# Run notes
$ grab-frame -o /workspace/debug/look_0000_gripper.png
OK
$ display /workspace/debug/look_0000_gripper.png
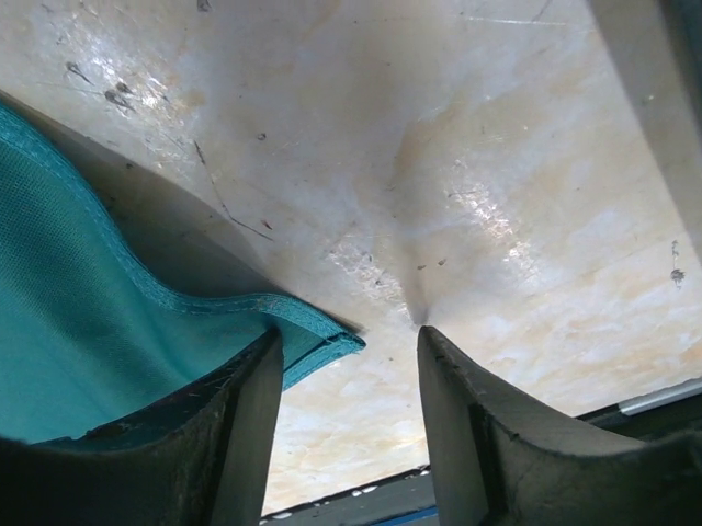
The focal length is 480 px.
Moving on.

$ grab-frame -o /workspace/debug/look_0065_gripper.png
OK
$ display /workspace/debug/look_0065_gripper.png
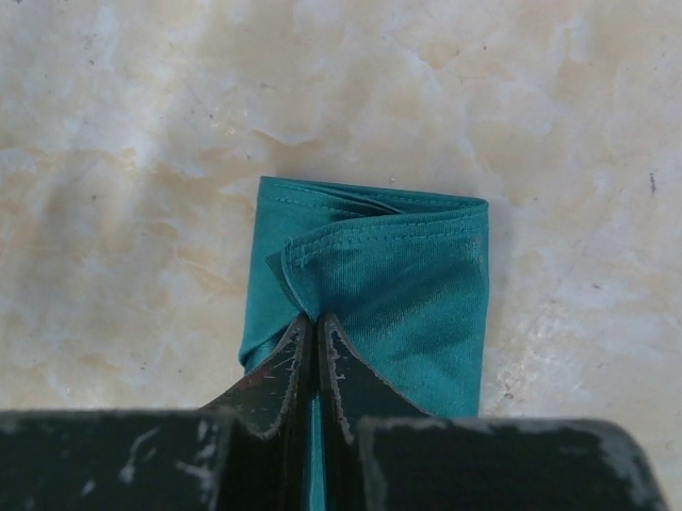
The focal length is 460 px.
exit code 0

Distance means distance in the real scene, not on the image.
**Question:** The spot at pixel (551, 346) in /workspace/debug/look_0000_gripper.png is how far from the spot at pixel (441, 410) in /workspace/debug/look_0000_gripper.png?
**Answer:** The actual distance between the spot at pixel (441, 410) in /workspace/debug/look_0000_gripper.png and the spot at pixel (551, 346) in /workspace/debug/look_0000_gripper.png is close to 3.2 inches.

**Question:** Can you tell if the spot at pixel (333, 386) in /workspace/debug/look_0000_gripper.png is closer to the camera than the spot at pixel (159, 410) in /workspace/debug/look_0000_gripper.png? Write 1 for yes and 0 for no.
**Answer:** 0

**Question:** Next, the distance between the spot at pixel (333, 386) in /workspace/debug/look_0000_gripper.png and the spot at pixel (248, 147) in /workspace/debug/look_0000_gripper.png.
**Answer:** From the spot at pixel (333, 386) in /workspace/debug/look_0000_gripper.png to the spot at pixel (248, 147) in /workspace/debug/look_0000_gripper.png it is 4.2 inches.

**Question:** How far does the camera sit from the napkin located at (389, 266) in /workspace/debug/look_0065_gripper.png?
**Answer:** The napkin located at (389, 266) in /workspace/debug/look_0065_gripper.png appears at a camera distance of 6.3 inches.

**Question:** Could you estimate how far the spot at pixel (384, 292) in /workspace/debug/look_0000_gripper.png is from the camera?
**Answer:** The z-distance from the camera to the spot at pixel (384, 292) in /workspace/debug/look_0000_gripper.png is 5.4 inches.

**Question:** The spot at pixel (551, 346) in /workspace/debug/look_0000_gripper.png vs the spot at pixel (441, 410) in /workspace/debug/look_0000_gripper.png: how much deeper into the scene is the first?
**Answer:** The range offset of the spot at pixel (551, 346) in /workspace/debug/look_0000_gripper.png beyond the spot at pixel (441, 410) in /workspace/debug/look_0000_gripper.png is 2.5 inches.

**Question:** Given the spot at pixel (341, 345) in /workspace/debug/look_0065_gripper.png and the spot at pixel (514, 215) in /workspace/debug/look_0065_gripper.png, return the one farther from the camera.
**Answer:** Of the spot at pixel (341, 345) in /workspace/debug/look_0065_gripper.png and the spot at pixel (514, 215) in /workspace/debug/look_0065_gripper.png, the one sitting further away is the spot at pixel (514, 215) in /workspace/debug/look_0065_gripper.png.

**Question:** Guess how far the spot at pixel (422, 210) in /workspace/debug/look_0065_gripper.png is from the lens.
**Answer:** The distance between the lens and the spot at pixel (422, 210) in /workspace/debug/look_0065_gripper.png is 6.6 inches.

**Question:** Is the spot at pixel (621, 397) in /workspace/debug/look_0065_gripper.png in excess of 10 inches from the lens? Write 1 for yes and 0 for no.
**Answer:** 0

